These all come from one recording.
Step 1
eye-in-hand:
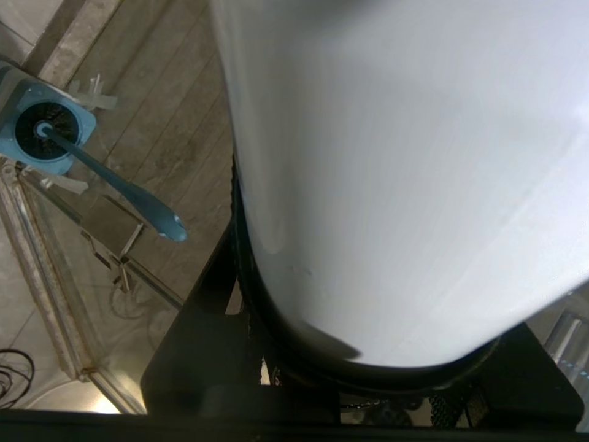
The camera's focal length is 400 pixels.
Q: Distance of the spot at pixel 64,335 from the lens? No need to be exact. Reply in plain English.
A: Seen from the camera, the spot at pixel 64,335 lies at a depth of 862 millimetres.
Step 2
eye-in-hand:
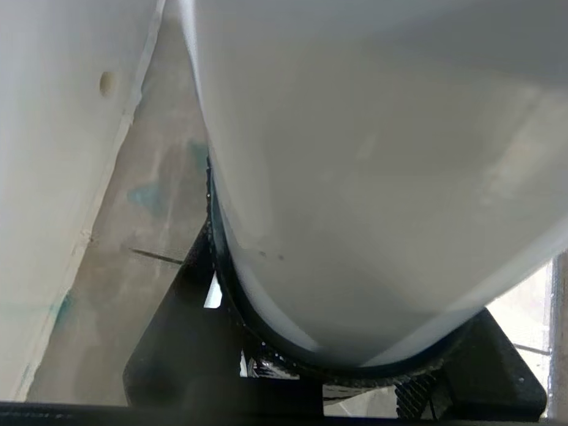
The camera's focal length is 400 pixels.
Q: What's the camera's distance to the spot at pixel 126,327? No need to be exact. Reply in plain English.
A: From where the picture was taken, the spot at pixel 126,327 is about 250 millimetres away.
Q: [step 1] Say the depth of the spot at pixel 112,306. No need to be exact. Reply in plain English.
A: The z-distance from the camera to the spot at pixel 112,306 is 966 millimetres.
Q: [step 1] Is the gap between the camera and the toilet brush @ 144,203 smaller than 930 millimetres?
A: Yep.
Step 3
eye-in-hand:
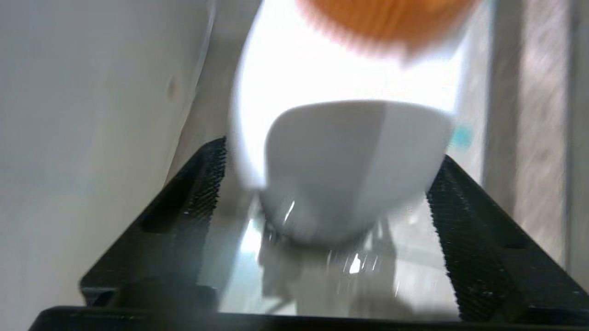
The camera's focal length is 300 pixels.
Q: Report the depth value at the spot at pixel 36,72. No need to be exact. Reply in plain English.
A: The camera depth at the spot at pixel 36,72 is 158 millimetres.
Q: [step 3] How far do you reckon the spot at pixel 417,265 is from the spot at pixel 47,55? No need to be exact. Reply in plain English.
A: The vector from the spot at pixel 417,265 to the spot at pixel 47,55 has a length of 306 millimetres.
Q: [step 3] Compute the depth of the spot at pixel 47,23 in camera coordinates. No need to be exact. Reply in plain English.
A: The spot at pixel 47,23 sits 160 millimetres from the camera.
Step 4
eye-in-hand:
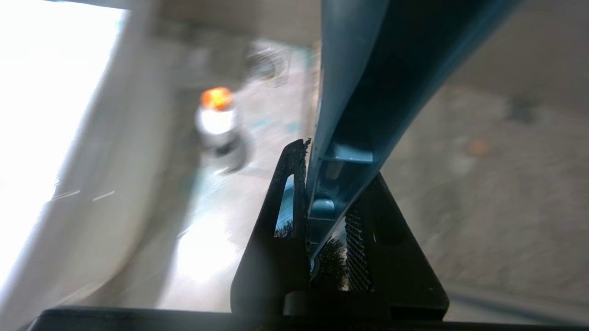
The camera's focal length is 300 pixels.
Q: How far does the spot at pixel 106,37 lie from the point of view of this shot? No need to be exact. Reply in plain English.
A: The distance from the camera to the spot at pixel 106,37 is 260 millimetres.
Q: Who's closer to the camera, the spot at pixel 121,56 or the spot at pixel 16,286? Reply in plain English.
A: Comparing the spot at pixel 121,56 and the spot at pixel 16,286, the smaller distance from the camera belongs to the spot at pixel 16,286.
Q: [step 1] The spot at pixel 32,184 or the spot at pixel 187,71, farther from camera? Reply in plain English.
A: Of the spot at pixel 32,184 and the spot at pixel 187,71, the one with the larger depth is the spot at pixel 187,71.
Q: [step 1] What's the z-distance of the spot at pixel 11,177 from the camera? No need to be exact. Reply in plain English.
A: The camera is separated from the spot at pixel 11,177 by 629 millimetres.
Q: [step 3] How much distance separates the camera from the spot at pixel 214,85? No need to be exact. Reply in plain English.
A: The distance between the lens and the spot at pixel 214,85 is 314 millimetres.
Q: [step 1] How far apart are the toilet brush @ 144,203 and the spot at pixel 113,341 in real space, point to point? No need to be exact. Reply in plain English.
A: The actual distance between the toilet brush @ 144,203 and the spot at pixel 113,341 is close to 743 millimetres.
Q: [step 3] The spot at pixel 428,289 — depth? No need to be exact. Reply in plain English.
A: The spot at pixel 428,289 sits 261 millimetres from the camera.
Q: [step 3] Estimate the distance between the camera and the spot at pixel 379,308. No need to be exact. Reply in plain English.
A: From the lens, the spot at pixel 379,308 is about 257 millimetres away.
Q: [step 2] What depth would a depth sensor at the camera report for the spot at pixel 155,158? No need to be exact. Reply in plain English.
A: The estimated depth of the spot at pixel 155,158 from the camera is 279 millimetres.
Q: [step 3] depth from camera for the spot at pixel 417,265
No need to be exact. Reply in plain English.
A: The distance from the camera to the spot at pixel 417,265 is 264 millimetres.
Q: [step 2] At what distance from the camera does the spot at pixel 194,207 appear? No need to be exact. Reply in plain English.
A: The z-distance from the camera to the spot at pixel 194,207 is 269 millimetres.
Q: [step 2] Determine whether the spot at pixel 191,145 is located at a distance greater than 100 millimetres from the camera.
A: Yep.
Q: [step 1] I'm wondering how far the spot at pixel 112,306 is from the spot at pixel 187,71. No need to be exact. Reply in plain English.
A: The Euclidean distance from the spot at pixel 187,71 to the spot at pixel 112,306 measures 582 millimetres.
